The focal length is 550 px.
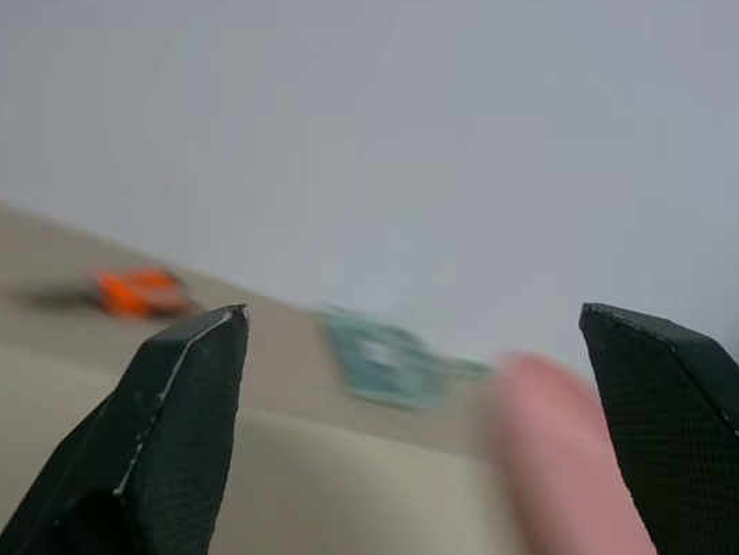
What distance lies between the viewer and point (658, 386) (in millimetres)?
77

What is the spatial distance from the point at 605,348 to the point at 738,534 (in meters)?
0.036

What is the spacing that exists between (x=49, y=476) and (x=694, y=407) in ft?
0.246

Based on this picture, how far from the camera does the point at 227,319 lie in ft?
0.298

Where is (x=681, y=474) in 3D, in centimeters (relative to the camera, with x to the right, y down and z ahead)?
(4.0, 2.6, 7.1)

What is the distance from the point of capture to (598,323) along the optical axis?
0.096 metres

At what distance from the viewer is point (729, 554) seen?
63 millimetres

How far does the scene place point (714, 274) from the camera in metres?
0.867

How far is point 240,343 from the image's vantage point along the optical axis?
97mm

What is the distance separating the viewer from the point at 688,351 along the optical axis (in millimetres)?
73

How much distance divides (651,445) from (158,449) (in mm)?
66

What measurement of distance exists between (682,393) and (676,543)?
20 millimetres

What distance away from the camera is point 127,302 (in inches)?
18.71

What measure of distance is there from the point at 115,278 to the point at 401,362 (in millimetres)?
325

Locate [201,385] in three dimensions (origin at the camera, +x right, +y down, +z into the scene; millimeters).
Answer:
(-23, 15, 77)

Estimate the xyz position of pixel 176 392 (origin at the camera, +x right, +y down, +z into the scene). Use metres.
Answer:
(-0.024, 0.014, 0.068)

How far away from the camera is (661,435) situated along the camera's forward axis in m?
0.076
